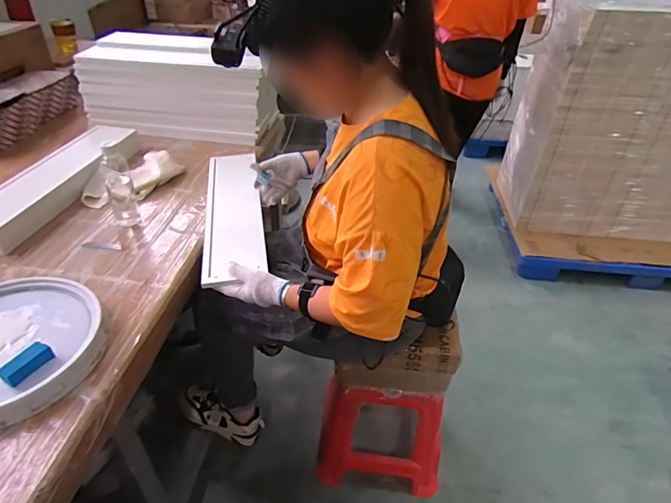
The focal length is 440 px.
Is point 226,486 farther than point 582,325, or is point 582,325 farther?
point 582,325

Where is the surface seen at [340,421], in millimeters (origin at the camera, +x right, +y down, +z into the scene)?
(14, 463, 1181)

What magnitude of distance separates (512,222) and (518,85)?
2.532ft

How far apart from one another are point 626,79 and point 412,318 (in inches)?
66.13

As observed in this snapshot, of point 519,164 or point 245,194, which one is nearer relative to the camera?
point 245,194

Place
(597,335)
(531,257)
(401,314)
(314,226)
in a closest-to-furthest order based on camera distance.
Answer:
(401,314) < (314,226) < (597,335) < (531,257)

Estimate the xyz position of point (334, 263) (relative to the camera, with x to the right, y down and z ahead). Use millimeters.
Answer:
(-2, 25, 863)

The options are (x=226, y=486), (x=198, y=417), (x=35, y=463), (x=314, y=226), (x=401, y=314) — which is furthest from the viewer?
(x=226, y=486)

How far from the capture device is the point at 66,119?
4.727 ft

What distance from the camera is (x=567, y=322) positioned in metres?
2.036

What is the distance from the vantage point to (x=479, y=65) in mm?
2040

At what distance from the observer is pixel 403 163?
0.663 m

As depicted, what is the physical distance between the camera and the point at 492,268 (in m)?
2.269

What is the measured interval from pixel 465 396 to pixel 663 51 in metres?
1.578

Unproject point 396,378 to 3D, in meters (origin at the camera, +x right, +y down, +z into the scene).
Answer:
(0.149, 0.313, 1.074)

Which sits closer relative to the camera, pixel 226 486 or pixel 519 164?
pixel 226 486

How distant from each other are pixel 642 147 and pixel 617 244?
50.5cm

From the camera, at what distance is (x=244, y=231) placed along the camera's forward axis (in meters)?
0.967

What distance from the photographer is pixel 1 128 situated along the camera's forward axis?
45.54 inches

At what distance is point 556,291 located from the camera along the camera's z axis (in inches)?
86.20

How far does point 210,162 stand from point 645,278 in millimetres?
2118

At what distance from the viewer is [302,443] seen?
1.355m

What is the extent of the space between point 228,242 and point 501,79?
1828 millimetres
